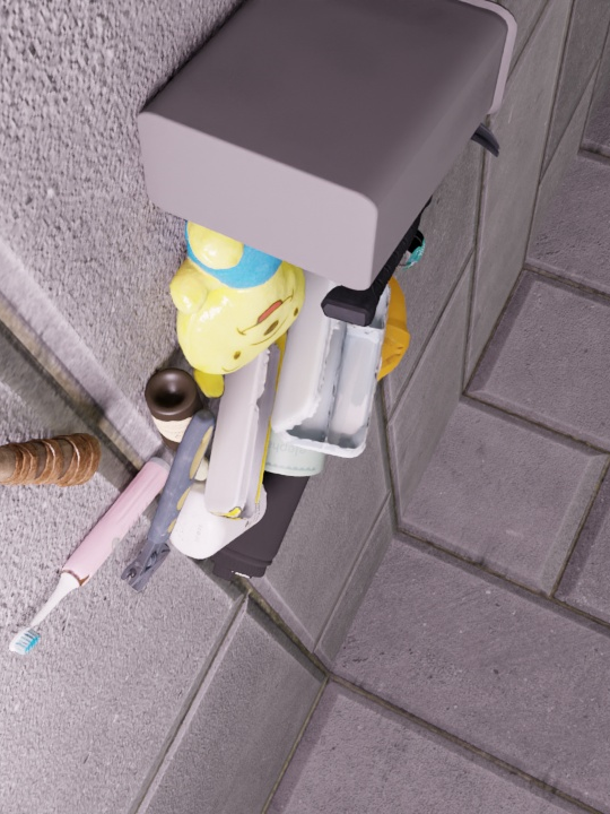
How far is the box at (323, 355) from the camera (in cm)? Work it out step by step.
Edges: (330, 281), (303, 448)
True size across the view ≈ 16.4 cm
Apparent size = √((330 - 303)² + (448 - 281)²) = 169 px
Focal length ≈ 1040 px
Distance from the camera = focal length · true size / apparent size = 1040 · 16.4 / 169 = 100.9 cm
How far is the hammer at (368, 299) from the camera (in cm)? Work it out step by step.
Edges: (498, 141), (337, 319)
True size across the view ≈ 23.5 cm
Apparent size = √((498 - 337)² + (319 - 141)²) = 240 px
Distance from the camera = focal length · true size / apparent size = 1040 · 23.5 / 240 = 101.8 cm
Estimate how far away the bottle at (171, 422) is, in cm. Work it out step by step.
Edges: (163, 367), (204, 480)
True size across the view ≈ 11.2 cm
Apparent size = √((204 - 163)² + (480 - 367)²) = 120 px
Distance from the camera = focal length · true size / apparent size = 1040 · 11.2 / 120 = 97.1 cm
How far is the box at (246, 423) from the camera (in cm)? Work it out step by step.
Edges: (267, 349), (238, 518)
True size across the view ≈ 16.7 cm
Apparent size = √((267 - 238)² + (518 - 349)²) = 171 px
Distance from the camera = focal length · true size / apparent size = 1040 · 16.7 / 171 = 101.6 cm
